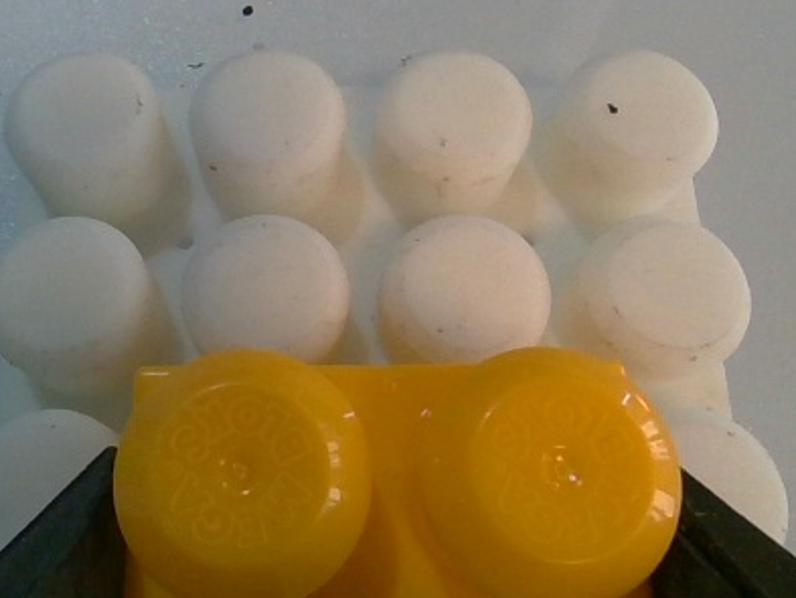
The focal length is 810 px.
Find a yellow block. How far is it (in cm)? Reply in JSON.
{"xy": [501, 489], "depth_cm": 7.9}
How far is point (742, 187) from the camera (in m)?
0.15
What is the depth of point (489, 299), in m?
0.12
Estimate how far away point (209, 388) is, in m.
0.08
